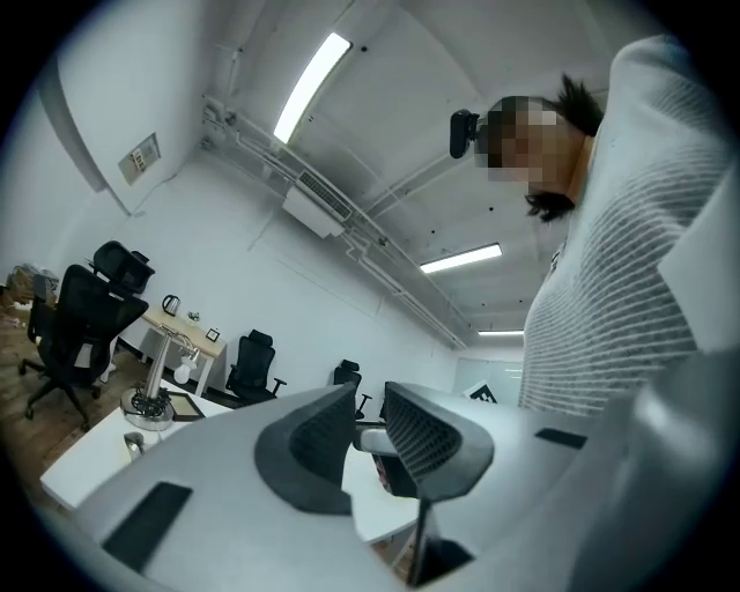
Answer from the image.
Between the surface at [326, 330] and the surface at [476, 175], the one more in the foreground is the surface at [476, 175].
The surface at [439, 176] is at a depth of 1.8 meters.
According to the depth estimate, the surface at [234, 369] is 1.5 meters from the camera.
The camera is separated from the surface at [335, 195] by 2.2 meters.
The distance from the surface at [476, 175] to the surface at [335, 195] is 1.9 meters.
